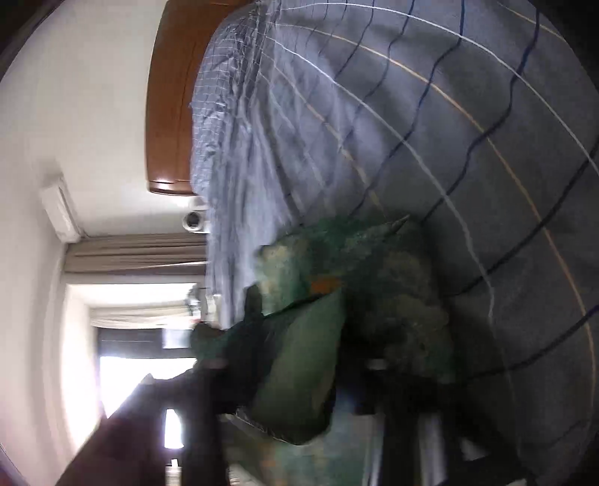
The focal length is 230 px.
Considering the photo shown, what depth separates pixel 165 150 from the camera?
1430mm

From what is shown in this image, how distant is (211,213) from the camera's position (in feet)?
3.60

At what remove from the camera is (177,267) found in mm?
2207

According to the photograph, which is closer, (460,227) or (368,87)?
(460,227)

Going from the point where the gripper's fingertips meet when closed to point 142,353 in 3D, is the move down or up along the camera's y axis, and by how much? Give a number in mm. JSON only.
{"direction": "down", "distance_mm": 1182}

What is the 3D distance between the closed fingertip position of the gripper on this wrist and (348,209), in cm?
10.5

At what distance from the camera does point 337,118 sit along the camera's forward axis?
18.0 cm

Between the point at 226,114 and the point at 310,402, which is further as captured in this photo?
the point at 226,114

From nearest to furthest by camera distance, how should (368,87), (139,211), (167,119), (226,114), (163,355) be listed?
1. (368,87)
2. (226,114)
3. (167,119)
4. (139,211)
5. (163,355)

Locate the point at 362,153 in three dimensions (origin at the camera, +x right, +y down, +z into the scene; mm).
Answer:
(51, -81, 160)

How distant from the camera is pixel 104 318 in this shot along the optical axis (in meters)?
2.07

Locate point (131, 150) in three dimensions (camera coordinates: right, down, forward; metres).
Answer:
(-1.382, -0.899, 1.390)

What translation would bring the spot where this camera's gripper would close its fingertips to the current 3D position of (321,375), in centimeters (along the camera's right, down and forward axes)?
(1.0, 1.5, -3.9)

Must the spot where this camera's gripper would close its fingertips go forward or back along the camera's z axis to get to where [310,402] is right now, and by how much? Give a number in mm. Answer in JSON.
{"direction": "back", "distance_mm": 47}

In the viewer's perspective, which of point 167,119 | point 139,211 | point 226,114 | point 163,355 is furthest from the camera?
point 163,355

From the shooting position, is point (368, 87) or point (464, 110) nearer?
point (464, 110)

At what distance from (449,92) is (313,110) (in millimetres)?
170

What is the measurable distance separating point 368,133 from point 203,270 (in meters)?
2.42

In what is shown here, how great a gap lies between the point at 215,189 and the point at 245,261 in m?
0.68

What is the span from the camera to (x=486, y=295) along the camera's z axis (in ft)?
0.26

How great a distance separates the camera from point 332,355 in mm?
95

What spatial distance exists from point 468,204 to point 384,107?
0.300 ft

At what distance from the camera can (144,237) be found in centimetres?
214.6

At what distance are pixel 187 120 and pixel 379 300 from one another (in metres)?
1.77

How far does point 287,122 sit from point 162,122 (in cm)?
157.7

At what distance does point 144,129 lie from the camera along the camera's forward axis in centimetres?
127.4

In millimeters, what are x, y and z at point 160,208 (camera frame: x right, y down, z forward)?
(-1378, -496, 1990)
